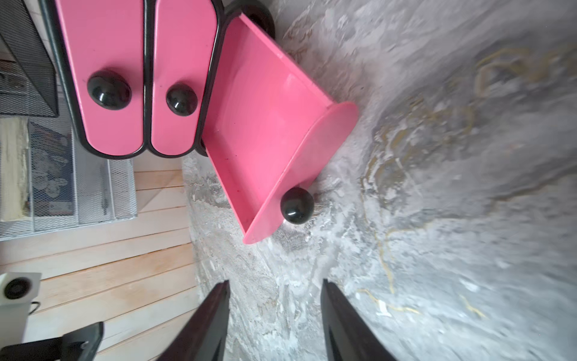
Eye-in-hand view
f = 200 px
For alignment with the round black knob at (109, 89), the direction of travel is left.
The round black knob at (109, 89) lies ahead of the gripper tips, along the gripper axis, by 5 inches.
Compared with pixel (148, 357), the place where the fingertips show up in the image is higher.
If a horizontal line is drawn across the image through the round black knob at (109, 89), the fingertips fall below it.
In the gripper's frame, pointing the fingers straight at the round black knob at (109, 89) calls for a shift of 6 inches to the left and 3 inches up.
